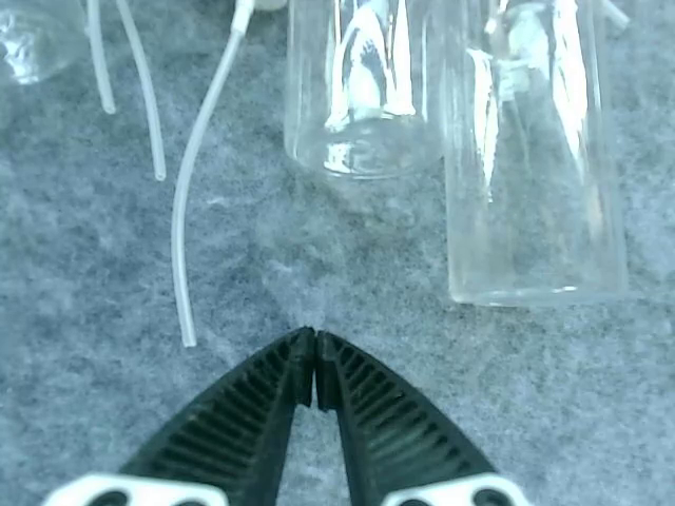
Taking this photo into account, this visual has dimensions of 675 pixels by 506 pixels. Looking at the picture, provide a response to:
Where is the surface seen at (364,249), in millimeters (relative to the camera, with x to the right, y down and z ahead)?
(4, -1, 141)

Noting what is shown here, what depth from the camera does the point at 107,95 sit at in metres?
0.145

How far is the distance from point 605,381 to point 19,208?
0.178m

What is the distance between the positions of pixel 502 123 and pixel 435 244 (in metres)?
0.044

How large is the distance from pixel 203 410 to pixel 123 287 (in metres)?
0.060

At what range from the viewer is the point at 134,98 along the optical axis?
0.478 ft

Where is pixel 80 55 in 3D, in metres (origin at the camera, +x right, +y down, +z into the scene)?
(-0.083, -0.061, 0.147)

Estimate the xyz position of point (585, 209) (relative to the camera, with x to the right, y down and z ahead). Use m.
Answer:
(0.072, -0.014, 0.145)

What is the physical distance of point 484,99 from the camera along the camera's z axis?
0.490ft

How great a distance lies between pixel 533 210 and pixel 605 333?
4.2cm

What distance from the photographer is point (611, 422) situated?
0.137 metres

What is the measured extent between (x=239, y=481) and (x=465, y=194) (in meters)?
0.102

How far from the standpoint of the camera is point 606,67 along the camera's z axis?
153mm

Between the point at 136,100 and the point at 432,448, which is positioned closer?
the point at 432,448

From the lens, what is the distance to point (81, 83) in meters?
0.146

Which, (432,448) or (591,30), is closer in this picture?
(432,448)

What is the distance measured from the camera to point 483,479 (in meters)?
0.077

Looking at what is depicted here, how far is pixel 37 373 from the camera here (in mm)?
132

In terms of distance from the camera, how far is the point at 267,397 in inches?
3.97

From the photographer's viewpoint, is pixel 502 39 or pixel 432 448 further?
pixel 502 39
